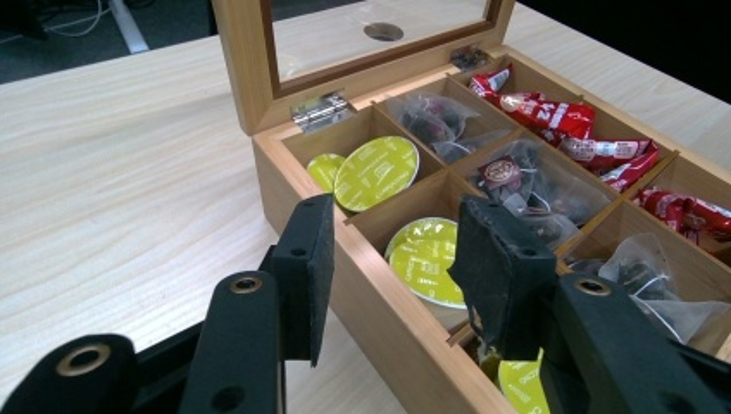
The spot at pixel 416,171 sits 200 millimeters from the camera.
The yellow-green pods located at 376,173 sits 211 millimeters from the camera.
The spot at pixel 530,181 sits 226 millimeters from the camera.
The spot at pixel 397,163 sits 208 millimeters from the camera.
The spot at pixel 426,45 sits 264 millimeters from the camera.
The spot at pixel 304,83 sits 218 millimeters from the camera.
